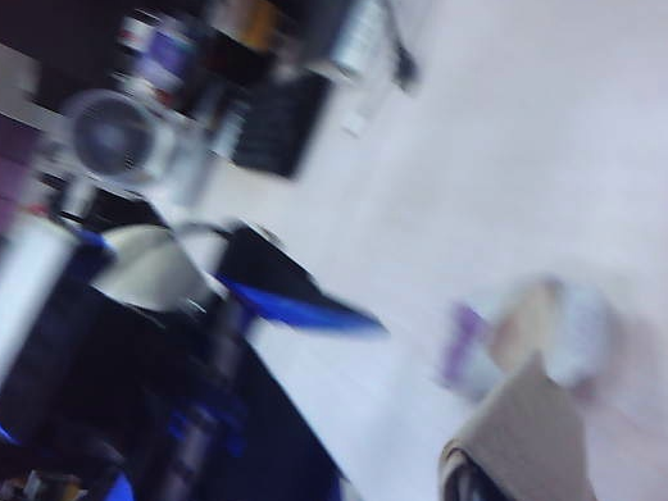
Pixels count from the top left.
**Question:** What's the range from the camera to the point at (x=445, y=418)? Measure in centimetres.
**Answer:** 32.7 cm

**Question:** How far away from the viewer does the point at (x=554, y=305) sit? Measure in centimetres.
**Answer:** 27.3 cm

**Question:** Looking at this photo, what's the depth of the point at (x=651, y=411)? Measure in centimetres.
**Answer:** 22.2 cm

